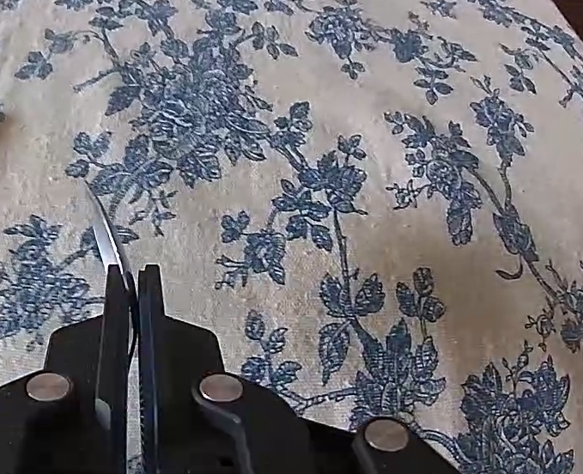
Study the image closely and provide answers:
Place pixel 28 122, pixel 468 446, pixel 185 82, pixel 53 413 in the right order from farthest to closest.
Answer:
pixel 185 82 → pixel 28 122 → pixel 468 446 → pixel 53 413

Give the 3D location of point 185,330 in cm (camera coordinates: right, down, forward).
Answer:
(-2.0, 1.8, 10.2)

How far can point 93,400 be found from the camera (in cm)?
7.9

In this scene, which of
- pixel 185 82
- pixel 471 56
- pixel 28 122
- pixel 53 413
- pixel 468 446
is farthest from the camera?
pixel 471 56

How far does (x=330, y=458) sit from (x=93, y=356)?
0.045m

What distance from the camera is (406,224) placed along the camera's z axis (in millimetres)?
187

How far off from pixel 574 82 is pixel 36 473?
0.944ft

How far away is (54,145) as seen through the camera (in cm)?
18.1

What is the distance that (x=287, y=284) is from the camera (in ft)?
0.553

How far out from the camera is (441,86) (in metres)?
0.228

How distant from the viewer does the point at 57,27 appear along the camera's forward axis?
0.705 feet

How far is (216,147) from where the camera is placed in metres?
0.192

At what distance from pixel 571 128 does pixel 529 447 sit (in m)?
0.149

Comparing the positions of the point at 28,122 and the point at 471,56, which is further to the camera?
the point at 471,56

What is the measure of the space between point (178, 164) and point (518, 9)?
22.8 centimetres

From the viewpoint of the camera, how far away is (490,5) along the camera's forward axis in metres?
0.273

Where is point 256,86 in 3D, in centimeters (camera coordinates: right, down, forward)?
(-1.3, -6.1, 21.1)

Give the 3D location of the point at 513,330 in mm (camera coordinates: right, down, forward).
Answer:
(79, 34, 172)

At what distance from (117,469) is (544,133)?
0.225m

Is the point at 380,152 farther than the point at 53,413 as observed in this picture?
Yes

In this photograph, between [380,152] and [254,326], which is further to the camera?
[380,152]

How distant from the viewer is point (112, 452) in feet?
0.233
